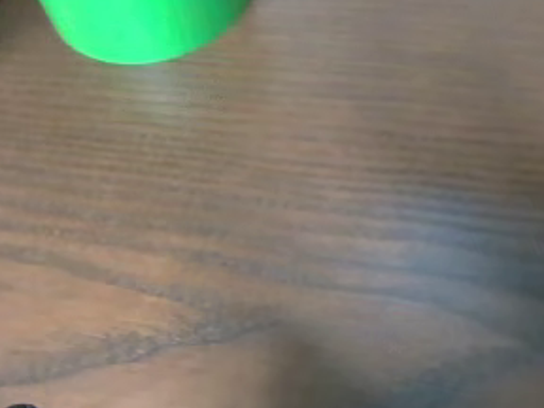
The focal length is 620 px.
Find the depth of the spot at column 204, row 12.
about 24.6 cm

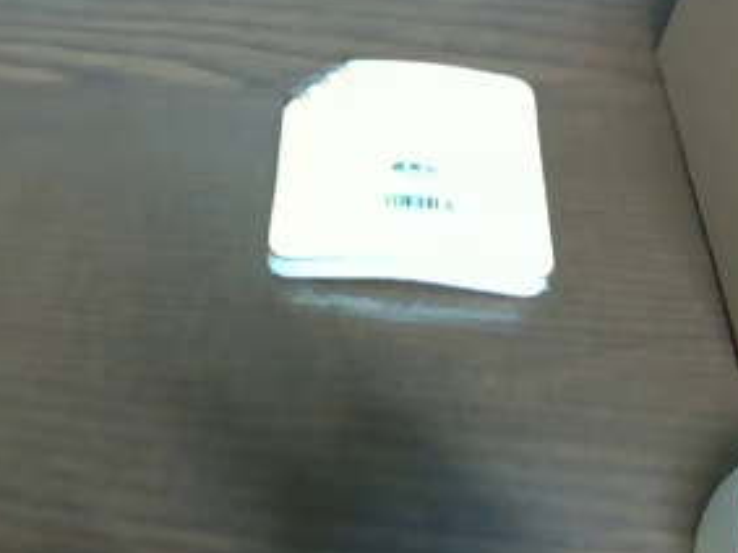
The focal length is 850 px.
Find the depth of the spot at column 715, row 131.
about 26.8 cm

